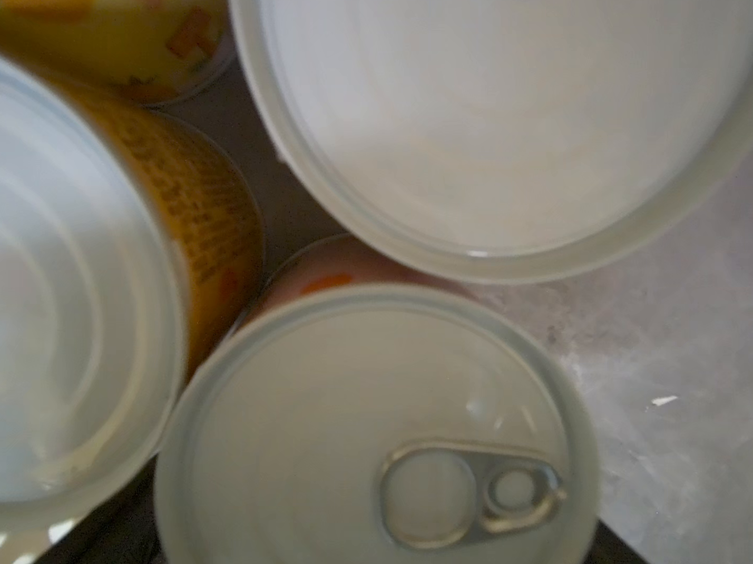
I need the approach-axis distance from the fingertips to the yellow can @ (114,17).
0.4 inches
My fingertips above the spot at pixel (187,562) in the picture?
yes
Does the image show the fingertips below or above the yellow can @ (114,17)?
below
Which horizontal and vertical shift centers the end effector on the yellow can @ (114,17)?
left: 1.5 inches, then up: 3.8 inches
